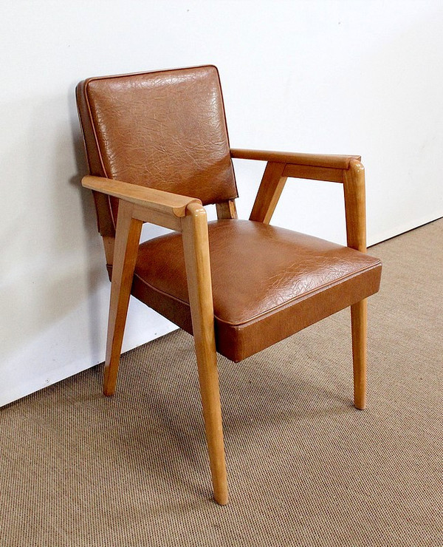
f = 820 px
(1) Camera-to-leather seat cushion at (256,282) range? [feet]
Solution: Maybe 5.5 feet.
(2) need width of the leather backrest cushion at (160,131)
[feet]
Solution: Close to 1.3 feet.
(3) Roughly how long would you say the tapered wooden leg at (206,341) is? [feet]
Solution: Maybe 1.9 feet.
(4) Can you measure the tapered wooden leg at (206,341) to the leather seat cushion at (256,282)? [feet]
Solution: The distance is about 0.5 feet.
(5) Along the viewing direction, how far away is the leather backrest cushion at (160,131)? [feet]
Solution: Approximately 6.3 feet.
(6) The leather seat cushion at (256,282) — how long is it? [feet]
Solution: My estimate is 1.7 feet.
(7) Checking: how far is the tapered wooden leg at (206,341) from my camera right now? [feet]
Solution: Depth: 5.3 feet.
